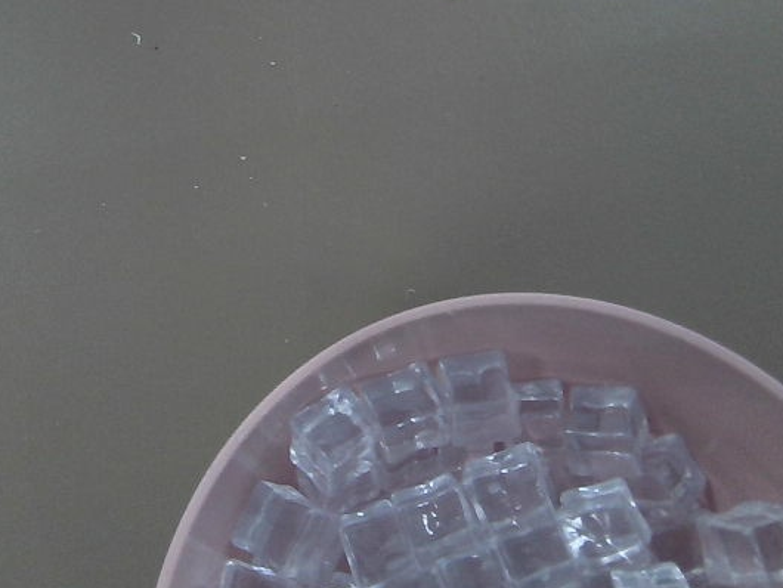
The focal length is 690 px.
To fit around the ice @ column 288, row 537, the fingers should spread 0.9 in.
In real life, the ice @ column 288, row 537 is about 1.3 in long.
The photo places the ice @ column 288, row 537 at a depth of 8.3 in.
